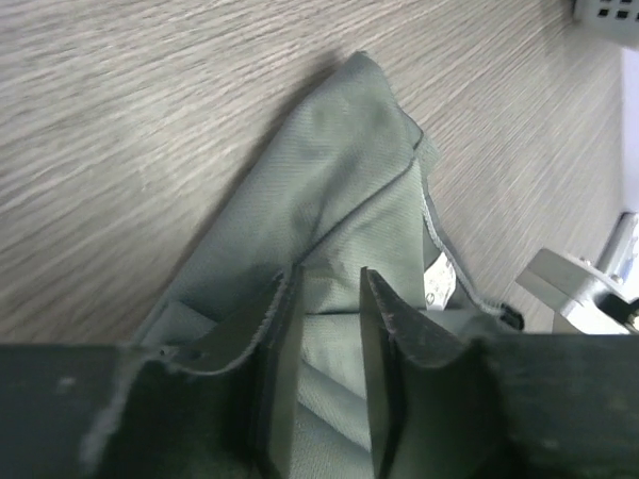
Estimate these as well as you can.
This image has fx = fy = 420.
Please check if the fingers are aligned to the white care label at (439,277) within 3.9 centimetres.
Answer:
No.
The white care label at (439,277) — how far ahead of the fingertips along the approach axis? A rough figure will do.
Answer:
0.04 metres along the approach axis.
